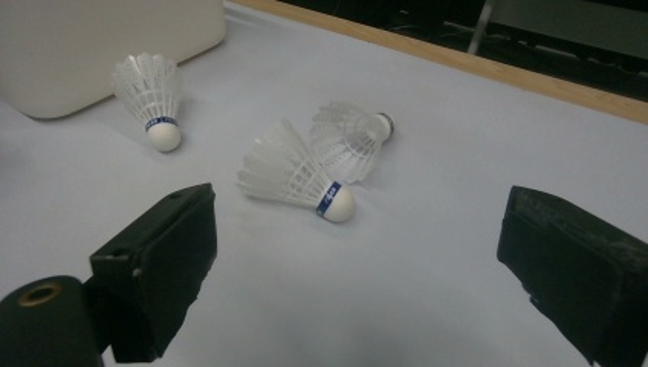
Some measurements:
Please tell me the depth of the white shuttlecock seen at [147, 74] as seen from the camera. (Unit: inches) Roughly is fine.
11 in.
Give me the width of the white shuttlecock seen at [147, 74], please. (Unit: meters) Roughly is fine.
Around 0.05 m across.
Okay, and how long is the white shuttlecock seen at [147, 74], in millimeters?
I make the white shuttlecock seen at [147, 74] about 69 mm.
